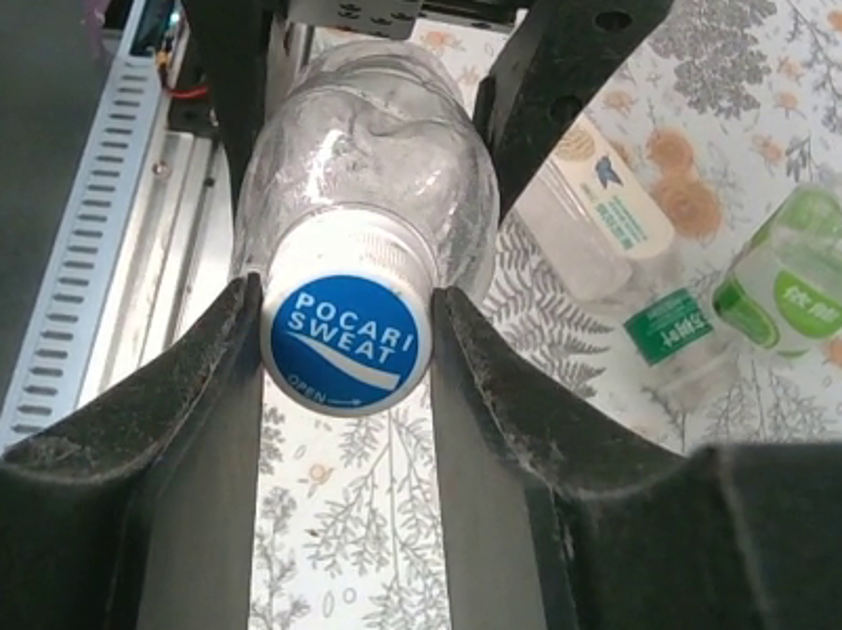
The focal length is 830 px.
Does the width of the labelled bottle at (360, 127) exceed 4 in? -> no
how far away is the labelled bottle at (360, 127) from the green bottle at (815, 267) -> about 30.1 cm
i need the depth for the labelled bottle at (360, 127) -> about 17.9 cm
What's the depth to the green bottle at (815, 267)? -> about 38.5 cm
